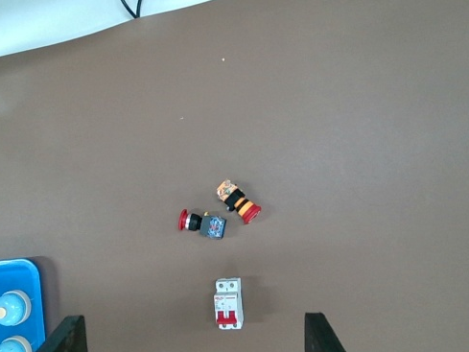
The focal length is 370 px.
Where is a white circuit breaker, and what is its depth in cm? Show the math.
Position in the image: (227, 298)
Edges: (226, 279), (230, 329)
Size in pixels = √((230 - 226)² + (329 - 279)²) = 50 px
Actual size ≈ 7.7 cm
Depth = focal length · actual size / size in pixels = 370 · 7.7 / 50 = 57.0 cm
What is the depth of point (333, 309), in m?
0.61
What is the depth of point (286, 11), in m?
0.65
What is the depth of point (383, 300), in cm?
59.7
